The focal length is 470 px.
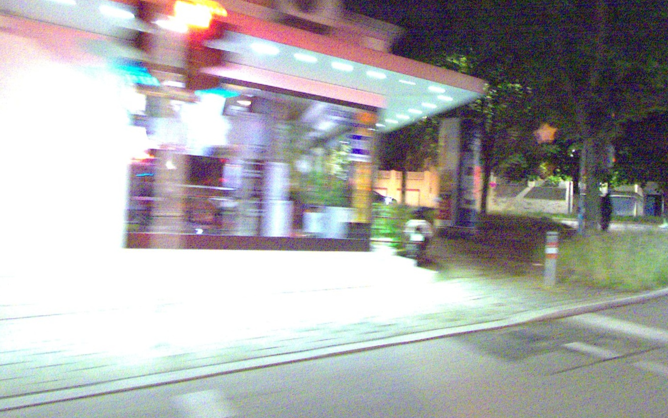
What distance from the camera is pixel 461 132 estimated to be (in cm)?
1602

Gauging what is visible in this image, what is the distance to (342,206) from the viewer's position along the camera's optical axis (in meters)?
7.44

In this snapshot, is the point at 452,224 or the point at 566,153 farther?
the point at 566,153

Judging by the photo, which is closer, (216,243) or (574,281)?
(216,243)

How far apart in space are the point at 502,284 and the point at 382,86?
3.55 meters

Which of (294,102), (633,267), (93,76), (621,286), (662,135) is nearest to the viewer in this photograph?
(93,76)

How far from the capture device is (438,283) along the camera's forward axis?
7540mm

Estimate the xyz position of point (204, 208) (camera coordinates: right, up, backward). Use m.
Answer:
(-1.99, 0.02, -7.20)

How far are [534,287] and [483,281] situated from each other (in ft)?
2.53

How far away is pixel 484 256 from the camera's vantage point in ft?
35.6

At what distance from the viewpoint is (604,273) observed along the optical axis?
824 cm

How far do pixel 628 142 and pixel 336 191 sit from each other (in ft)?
96.1

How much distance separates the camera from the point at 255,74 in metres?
6.51

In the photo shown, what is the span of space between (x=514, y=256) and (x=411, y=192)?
115 ft

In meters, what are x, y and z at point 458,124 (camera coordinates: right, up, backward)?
(4.21, 2.74, -16.04)

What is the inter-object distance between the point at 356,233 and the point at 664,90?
1083 centimetres

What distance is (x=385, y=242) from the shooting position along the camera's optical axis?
10.4m

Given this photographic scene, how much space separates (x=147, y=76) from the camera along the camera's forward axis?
168 inches

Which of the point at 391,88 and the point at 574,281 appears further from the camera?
the point at 574,281

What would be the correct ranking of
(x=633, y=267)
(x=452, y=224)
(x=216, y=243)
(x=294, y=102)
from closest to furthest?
(x=216, y=243)
(x=633, y=267)
(x=294, y=102)
(x=452, y=224)

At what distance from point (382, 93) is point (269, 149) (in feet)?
7.27

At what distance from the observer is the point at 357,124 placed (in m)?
7.48

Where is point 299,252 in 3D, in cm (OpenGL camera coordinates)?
(-52, -61, -690)
